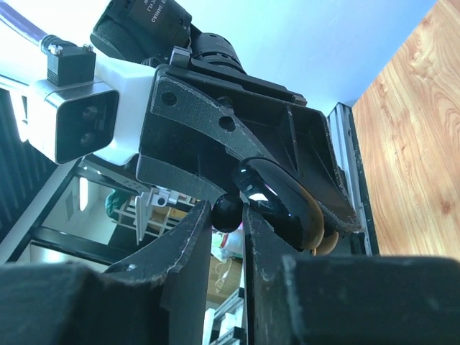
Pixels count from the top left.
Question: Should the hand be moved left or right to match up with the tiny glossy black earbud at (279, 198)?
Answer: Right.

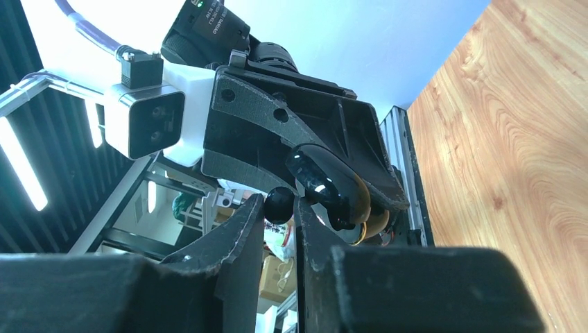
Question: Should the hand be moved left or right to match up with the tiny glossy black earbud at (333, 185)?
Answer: Right.

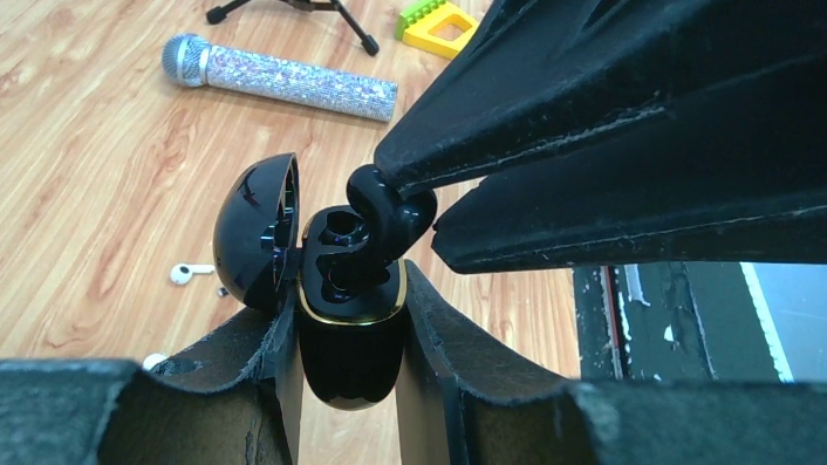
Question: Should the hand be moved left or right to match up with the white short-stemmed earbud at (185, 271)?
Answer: Left.

